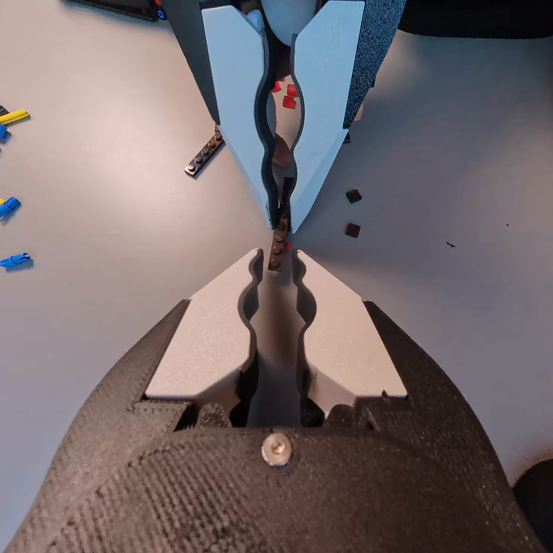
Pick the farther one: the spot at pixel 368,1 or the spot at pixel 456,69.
the spot at pixel 456,69
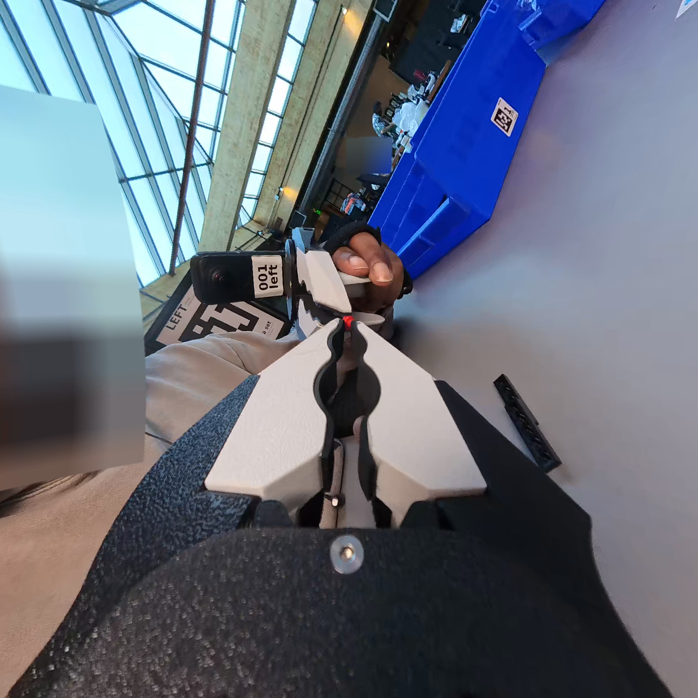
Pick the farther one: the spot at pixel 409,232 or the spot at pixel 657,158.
the spot at pixel 409,232
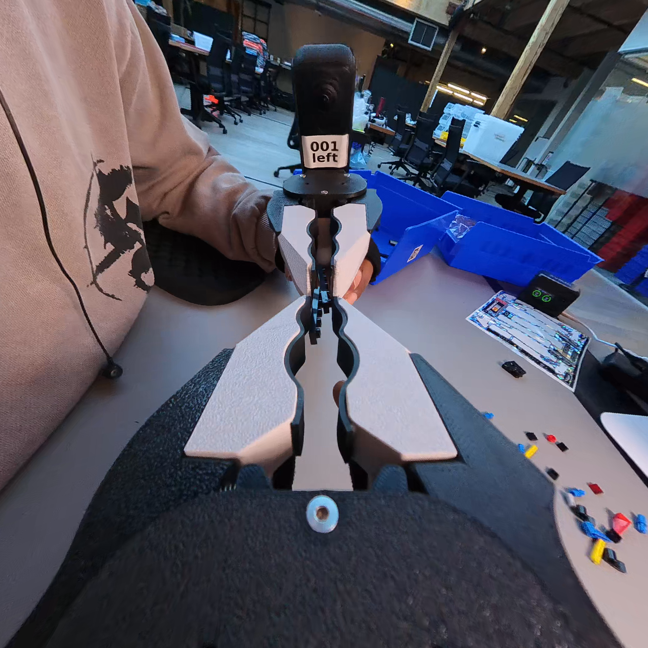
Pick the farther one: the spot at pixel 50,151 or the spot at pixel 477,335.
the spot at pixel 477,335
